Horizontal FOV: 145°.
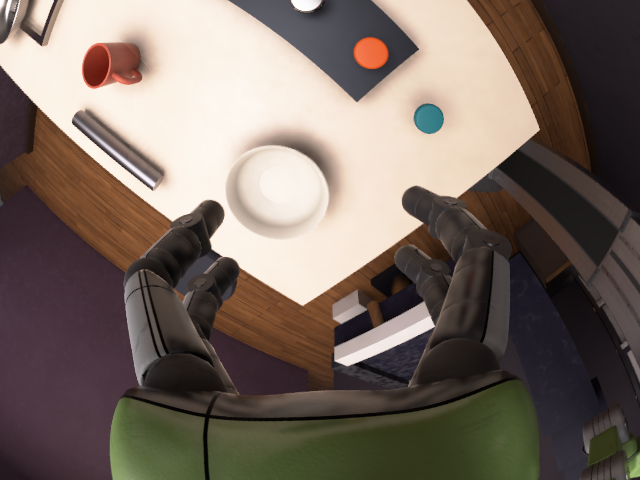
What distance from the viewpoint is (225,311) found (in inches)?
86.85

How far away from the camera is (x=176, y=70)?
298 mm

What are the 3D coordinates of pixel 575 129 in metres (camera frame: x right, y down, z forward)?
(1.769, -0.765, 0.975)

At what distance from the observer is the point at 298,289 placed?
0.597m

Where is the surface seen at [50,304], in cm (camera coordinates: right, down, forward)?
(-227.6, 54.5, 119.8)

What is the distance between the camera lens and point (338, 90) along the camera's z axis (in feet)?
1.077

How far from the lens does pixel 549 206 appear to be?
25.24 inches

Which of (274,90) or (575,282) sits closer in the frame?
(274,90)

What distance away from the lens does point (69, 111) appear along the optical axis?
30.4 centimetres

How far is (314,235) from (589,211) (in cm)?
83.8

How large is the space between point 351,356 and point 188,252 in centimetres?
121.5

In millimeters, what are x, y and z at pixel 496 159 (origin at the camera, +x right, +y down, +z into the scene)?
(327, -149, 372)

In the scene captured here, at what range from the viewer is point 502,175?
0.930 meters

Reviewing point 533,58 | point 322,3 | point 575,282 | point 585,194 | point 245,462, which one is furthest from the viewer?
point 575,282

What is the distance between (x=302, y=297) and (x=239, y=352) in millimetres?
2286

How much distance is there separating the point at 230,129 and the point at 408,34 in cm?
31.6

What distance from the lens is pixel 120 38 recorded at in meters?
0.240

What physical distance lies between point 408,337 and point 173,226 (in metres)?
1.132

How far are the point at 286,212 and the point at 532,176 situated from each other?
0.957m

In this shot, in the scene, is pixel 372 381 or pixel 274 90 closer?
pixel 274 90

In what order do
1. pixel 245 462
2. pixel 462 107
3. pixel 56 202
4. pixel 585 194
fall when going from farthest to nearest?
pixel 56 202 → pixel 585 194 → pixel 462 107 → pixel 245 462

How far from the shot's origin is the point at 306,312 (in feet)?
7.026

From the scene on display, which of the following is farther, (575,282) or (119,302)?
(119,302)
